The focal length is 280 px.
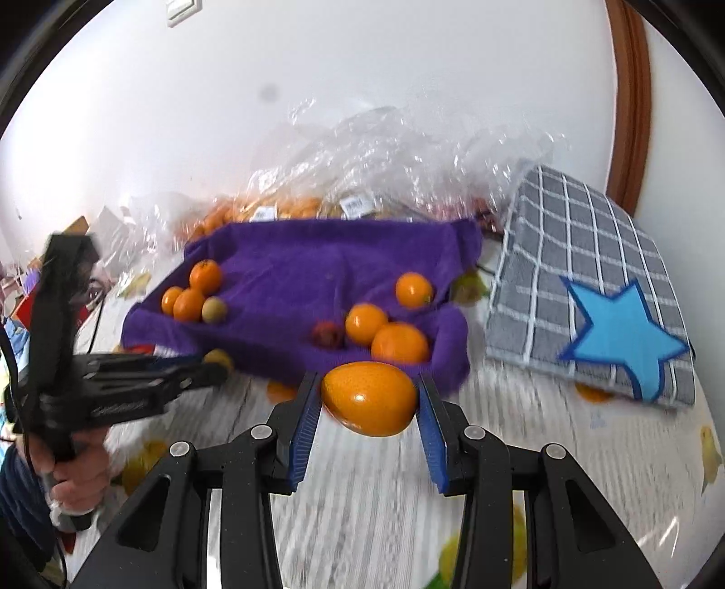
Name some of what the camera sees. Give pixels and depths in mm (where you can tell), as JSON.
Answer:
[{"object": "patterned tablecloth", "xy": [596, 446]}, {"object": "blue star", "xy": [624, 332]}, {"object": "oval orange fruit", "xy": [369, 399], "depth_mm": 101}]

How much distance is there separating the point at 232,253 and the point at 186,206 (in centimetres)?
16.5

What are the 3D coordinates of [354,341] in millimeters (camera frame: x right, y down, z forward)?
(-10, 26, 216)

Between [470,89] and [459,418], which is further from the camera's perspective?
[470,89]

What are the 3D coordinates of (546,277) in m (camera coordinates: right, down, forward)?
(0.180, -0.031, 0.238)

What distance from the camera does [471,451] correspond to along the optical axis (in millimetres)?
70

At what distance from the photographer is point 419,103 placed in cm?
24.5

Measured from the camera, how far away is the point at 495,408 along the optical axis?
0.17 metres

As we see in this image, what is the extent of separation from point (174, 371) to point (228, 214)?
1.338 feet

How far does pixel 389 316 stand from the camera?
8.71 inches

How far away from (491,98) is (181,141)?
0.62 m

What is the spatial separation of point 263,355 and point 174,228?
0.37m

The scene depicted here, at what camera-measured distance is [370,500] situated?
13.7 centimetres

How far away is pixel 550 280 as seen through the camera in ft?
0.77

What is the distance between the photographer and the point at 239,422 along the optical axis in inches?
7.23

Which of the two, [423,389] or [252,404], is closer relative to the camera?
[423,389]

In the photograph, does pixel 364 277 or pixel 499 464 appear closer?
pixel 499 464

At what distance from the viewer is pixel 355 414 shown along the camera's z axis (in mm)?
101
